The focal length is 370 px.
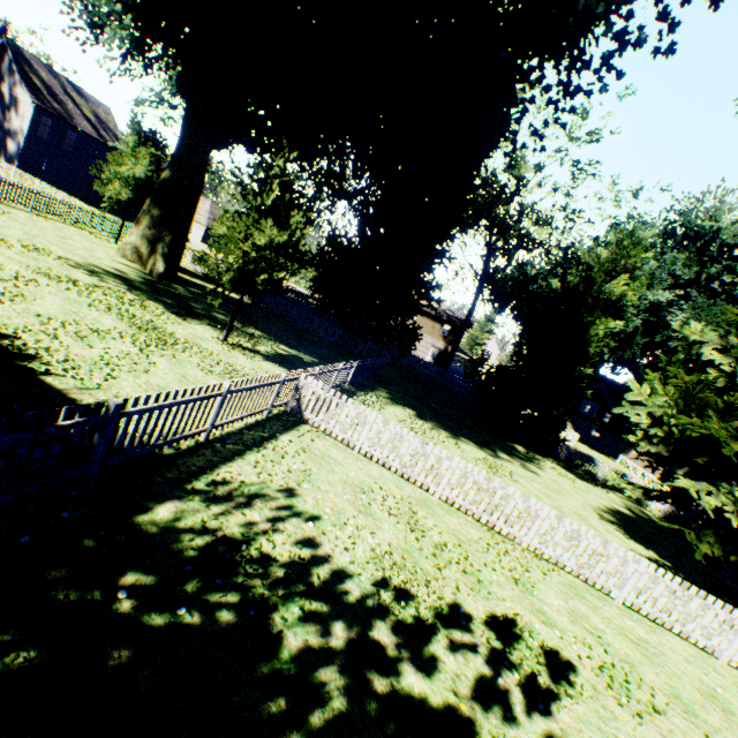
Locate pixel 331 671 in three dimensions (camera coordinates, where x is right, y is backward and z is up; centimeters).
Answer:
(-43, -420, -345)

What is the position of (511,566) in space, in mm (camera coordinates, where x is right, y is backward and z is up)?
(3208, -8312, -4455)

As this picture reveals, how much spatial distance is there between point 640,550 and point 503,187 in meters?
30.9

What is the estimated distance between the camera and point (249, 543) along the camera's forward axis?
544 centimetres

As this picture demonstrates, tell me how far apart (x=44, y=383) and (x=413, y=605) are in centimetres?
756

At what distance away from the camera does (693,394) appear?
37.1 ft

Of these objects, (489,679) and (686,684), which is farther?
(686,684)

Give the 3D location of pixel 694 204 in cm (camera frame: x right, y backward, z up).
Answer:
(3446, -3903, 1738)

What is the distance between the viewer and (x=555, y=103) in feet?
44.9

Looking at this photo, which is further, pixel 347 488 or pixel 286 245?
pixel 286 245

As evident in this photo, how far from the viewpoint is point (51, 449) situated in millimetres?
4348

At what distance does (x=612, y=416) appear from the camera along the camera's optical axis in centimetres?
5741

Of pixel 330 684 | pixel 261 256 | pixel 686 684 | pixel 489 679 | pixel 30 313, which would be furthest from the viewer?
pixel 261 256

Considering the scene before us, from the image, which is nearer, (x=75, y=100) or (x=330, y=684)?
(x=330, y=684)

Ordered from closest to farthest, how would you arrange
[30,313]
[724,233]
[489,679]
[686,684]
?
[489,679]
[686,684]
[30,313]
[724,233]

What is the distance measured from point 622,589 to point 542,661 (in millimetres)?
4829

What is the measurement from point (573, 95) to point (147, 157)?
23.0 meters

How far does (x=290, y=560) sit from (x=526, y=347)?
23.9 metres

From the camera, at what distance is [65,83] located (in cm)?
4000

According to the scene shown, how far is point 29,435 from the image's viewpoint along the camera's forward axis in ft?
13.0

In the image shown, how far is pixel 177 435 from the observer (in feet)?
21.6

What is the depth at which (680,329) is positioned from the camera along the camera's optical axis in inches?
516

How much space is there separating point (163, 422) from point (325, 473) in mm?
3744
